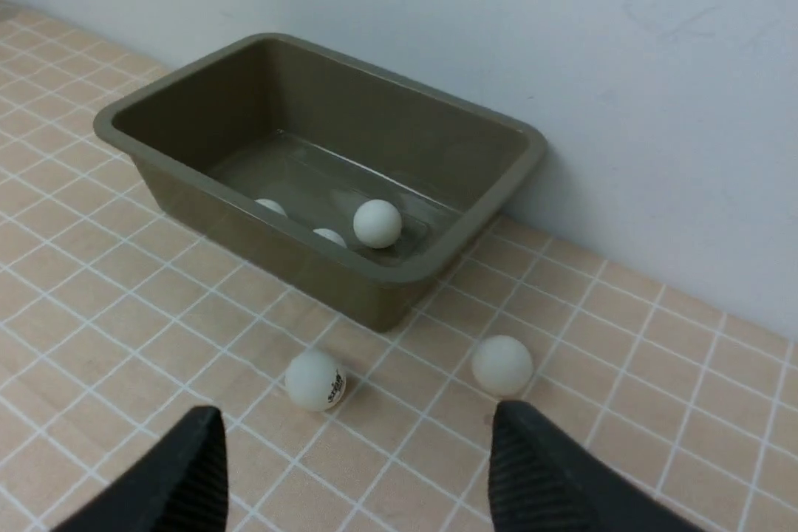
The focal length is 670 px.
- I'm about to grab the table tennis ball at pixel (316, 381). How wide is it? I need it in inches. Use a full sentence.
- The width across the table tennis ball at pixel (316, 381) works out to 1.5 in.
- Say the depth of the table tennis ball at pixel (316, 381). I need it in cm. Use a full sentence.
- Measured from the camera, the table tennis ball at pixel (316, 381) is 42.3 cm away.
